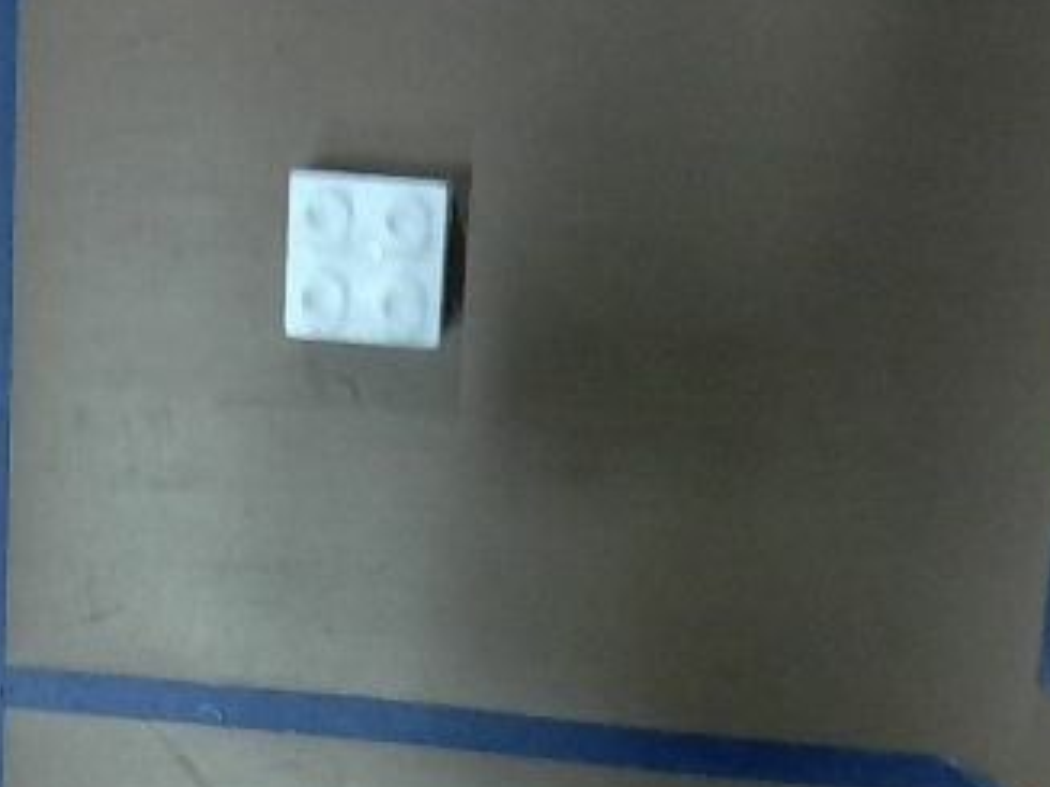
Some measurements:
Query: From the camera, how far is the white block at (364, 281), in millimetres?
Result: Approx. 300mm
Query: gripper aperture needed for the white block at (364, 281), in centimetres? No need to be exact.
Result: Approx. 3cm
